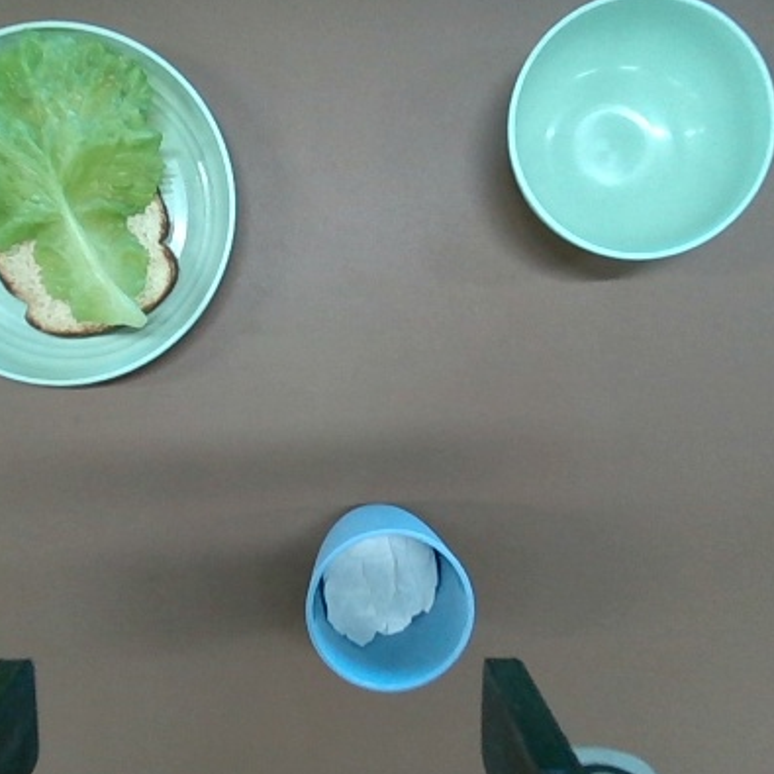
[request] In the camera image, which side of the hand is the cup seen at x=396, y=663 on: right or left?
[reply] right
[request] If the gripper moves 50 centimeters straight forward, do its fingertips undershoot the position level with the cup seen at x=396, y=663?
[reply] no
